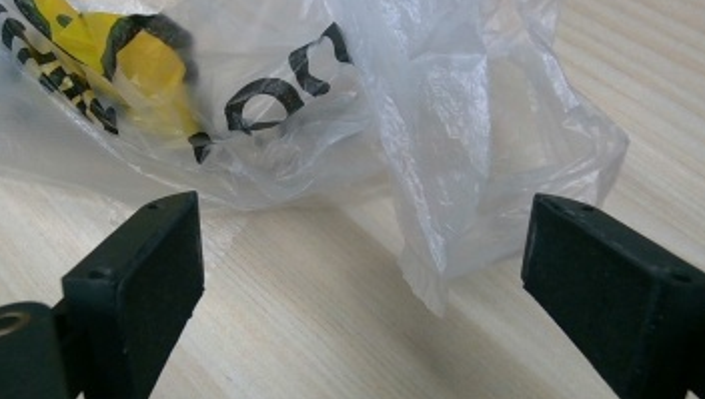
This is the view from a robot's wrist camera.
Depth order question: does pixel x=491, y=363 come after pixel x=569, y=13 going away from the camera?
Nope.
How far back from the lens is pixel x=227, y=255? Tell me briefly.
Around 6.9 inches.
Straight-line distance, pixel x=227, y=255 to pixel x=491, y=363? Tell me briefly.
Close to 4.2 inches.
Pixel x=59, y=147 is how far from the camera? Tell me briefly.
7.4 inches, roughly.
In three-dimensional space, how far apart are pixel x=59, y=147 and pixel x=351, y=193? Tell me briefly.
Straight line: 5.3 inches.
